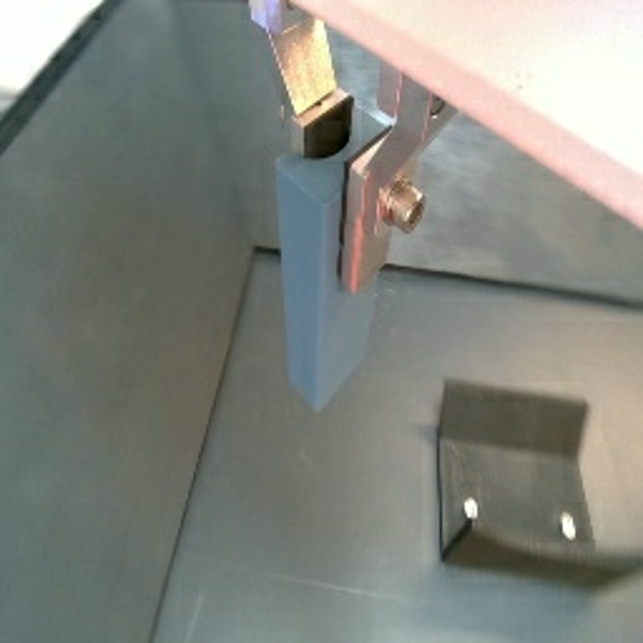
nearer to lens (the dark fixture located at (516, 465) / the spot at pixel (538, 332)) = the dark fixture located at (516, 465)
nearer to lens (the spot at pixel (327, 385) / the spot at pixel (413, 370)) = the spot at pixel (327, 385)
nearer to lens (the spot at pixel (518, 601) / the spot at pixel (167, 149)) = the spot at pixel (518, 601)
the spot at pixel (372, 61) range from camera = 0.414 meters
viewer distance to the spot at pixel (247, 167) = 0.441 meters
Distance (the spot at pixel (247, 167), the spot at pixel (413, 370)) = 0.246 meters
